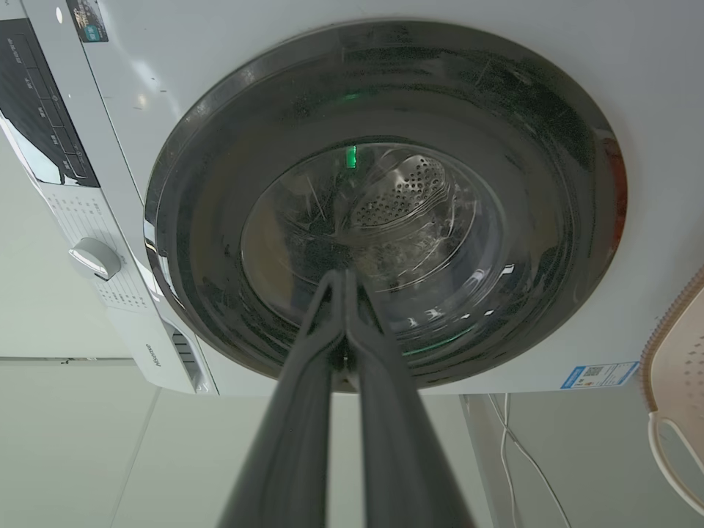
What's farther from the viewpoint: pixel (108, 147) or pixel (358, 242)? Tell me briefly.
Pixel (358, 242) is the more distant one.
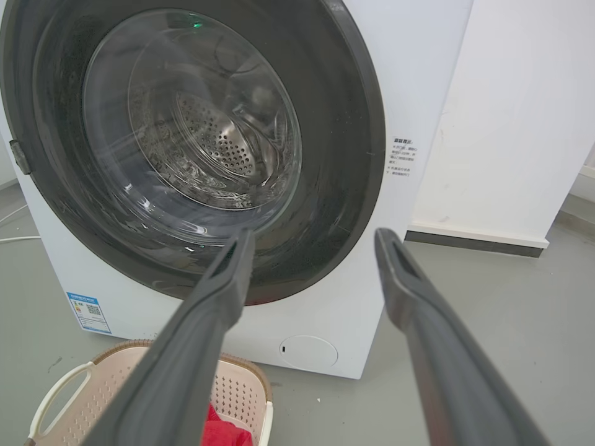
What's farther from the viewpoint: pixel (82, 33) or pixel (520, 379)? Tell me briefly.
Pixel (520, 379) is the more distant one.
